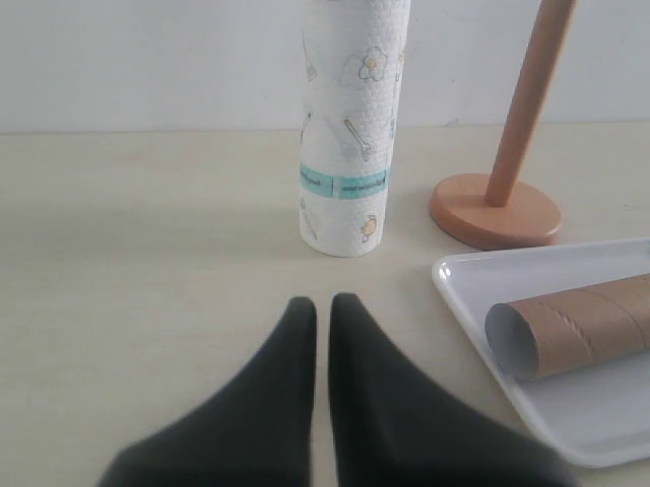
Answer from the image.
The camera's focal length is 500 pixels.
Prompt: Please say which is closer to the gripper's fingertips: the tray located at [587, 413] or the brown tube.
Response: The brown tube

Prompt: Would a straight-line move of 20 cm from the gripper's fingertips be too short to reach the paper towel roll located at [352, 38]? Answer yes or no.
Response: Yes

